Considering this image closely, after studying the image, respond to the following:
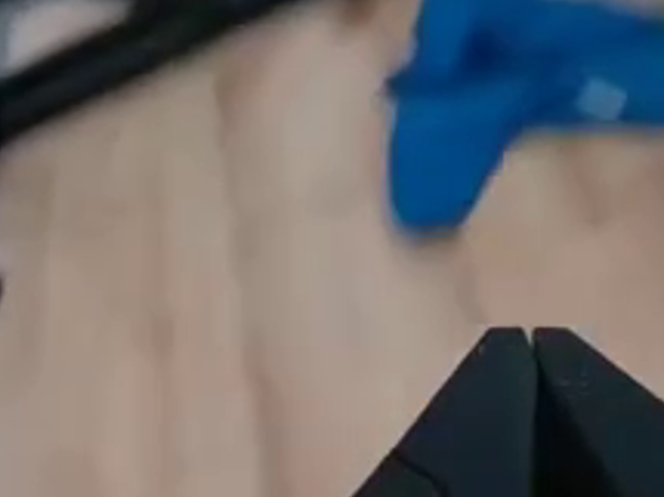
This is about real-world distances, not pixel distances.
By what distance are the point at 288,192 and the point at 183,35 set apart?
8.62 inches

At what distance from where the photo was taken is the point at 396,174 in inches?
24.10

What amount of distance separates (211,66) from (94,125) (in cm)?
10.5

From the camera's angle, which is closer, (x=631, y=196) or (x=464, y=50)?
(x=631, y=196)

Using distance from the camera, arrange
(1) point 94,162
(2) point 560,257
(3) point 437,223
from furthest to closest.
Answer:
1. (1) point 94,162
2. (3) point 437,223
3. (2) point 560,257

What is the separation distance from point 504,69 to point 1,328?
378 millimetres

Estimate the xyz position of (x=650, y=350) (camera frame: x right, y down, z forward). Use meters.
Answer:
(0.155, 0.050, 0.478)

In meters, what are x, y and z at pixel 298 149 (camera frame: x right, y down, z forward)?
(-0.021, -0.067, 0.685)

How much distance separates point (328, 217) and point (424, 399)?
15.6 cm

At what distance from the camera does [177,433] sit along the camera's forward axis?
22.89 inches

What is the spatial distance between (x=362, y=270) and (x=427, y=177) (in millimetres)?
68

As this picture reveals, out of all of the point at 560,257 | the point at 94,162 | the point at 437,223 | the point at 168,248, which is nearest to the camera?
the point at 560,257

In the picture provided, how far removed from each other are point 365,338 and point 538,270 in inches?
4.04

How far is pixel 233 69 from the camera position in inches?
30.51

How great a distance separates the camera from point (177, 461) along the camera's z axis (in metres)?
0.571

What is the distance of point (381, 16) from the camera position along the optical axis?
2.413 feet

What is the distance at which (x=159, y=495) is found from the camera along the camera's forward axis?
561 millimetres

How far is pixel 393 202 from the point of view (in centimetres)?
60.0

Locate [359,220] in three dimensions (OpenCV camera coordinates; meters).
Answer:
(0.019, -0.017, 0.619)

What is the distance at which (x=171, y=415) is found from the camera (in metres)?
0.593

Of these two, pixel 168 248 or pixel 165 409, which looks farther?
pixel 168 248

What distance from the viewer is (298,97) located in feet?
2.358
